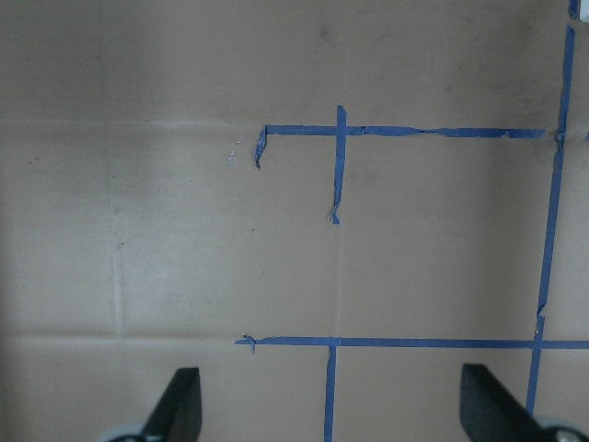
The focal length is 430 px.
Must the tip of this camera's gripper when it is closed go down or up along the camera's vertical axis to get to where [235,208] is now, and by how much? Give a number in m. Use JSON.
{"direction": "up", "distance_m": 0.072}

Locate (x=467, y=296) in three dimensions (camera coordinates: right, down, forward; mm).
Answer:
(197, 87, 492)

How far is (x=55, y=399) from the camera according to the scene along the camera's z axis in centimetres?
51.2

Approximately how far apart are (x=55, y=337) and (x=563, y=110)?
0.63 meters

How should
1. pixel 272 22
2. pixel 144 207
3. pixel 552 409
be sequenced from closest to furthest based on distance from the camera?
1. pixel 272 22
2. pixel 144 207
3. pixel 552 409

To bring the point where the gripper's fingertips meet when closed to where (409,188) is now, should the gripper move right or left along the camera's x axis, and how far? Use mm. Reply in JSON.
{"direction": "right", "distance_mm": 113}

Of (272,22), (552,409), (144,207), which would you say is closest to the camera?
(272,22)

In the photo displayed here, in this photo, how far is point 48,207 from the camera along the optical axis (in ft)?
1.56

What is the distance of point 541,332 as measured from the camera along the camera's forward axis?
19.67 inches

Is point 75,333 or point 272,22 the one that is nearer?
point 272,22

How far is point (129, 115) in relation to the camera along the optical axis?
459 millimetres

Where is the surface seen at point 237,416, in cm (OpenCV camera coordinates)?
(-7.1, 23.6, 51.6)

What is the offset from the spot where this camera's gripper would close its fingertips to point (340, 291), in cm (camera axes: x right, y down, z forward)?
(3.9, 2.3, 33.1)

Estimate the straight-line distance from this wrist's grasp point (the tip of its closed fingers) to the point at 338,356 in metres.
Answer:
0.36

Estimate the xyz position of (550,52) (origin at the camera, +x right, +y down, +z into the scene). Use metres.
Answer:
(0.269, -0.179, 0.450)

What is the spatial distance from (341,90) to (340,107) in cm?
1.7

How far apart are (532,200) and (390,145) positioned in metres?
0.17

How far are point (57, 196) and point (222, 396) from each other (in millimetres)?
297

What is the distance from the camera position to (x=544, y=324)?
0.50m

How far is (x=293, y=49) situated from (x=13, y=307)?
0.43 m

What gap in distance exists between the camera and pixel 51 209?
18.69 inches

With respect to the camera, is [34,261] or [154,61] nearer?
[154,61]

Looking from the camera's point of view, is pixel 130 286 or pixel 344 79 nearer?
pixel 344 79

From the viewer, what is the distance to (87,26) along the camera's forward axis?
444 millimetres

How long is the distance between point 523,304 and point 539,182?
0.14 meters

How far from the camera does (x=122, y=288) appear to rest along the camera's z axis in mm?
490

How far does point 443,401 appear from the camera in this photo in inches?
20.16
